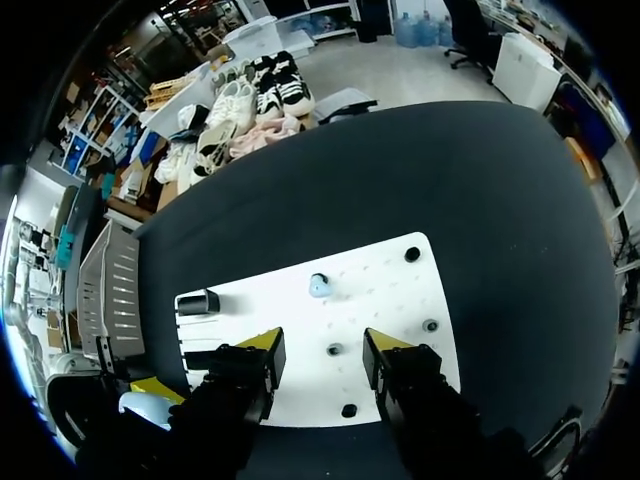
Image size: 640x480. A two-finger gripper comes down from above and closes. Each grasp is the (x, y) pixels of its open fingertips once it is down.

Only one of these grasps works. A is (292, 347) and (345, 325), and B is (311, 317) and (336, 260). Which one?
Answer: B

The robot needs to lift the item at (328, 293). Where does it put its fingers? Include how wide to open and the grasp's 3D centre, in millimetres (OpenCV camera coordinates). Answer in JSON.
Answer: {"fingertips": [[308, 301], [342, 276]], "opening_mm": 35, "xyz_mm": [0, 31, 171]}

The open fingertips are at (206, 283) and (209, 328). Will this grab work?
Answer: Yes

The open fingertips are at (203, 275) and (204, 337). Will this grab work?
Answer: Yes

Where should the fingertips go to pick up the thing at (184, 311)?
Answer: [[203, 287], [208, 325]]

